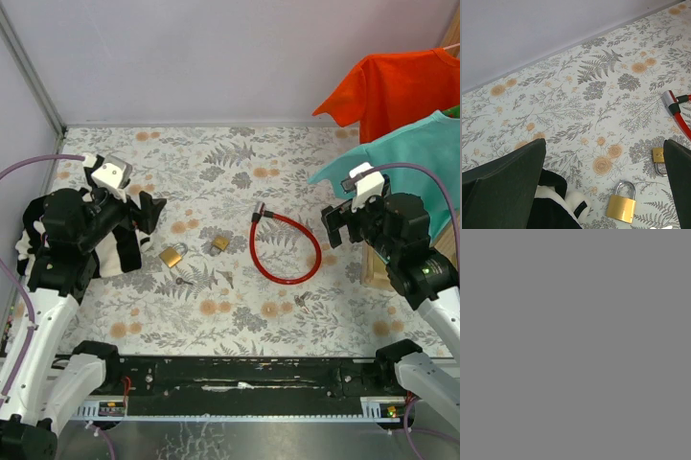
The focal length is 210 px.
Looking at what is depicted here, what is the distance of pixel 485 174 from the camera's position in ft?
0.291

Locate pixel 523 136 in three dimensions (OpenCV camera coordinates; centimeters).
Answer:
(-11.8, 5.2, 49.2)

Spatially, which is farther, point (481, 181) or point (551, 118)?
point (551, 118)

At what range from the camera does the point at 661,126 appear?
43.8cm

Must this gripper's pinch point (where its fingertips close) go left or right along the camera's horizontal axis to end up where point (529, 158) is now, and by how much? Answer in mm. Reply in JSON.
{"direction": "left", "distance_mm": 48}

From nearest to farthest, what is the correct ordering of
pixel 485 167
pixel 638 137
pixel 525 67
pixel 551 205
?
pixel 485 167 → pixel 551 205 → pixel 638 137 → pixel 525 67

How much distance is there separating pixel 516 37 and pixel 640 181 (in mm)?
480

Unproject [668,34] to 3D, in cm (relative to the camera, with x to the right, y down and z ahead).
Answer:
(28.2, -24.6, 59.4)

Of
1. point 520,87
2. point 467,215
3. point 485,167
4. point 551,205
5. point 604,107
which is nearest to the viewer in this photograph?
point 467,215

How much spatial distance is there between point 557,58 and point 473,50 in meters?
0.211

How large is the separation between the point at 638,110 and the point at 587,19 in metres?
0.336

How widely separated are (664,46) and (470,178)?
61.3cm

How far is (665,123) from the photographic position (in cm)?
44.0

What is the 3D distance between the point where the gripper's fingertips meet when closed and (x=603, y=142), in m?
0.304

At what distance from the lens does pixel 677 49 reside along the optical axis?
1.822ft

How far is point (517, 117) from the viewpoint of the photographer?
0.526 meters

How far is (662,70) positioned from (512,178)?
51.5 centimetres

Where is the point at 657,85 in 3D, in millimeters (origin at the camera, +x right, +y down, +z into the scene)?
(206, -75, 501)

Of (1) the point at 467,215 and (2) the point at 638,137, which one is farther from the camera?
(2) the point at 638,137

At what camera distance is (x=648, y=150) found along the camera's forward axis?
0.415 metres

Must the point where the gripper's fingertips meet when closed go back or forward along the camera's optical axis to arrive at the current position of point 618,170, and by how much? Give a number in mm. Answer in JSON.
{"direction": "forward", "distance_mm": 259}

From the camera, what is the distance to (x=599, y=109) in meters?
0.494

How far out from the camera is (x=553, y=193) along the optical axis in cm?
35.5

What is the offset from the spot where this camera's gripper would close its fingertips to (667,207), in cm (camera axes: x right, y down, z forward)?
(14.5, 15.1, 20.3)

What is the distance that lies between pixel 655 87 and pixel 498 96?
0.410m

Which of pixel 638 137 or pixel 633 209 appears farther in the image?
pixel 638 137

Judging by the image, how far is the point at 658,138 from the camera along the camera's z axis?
425 mm
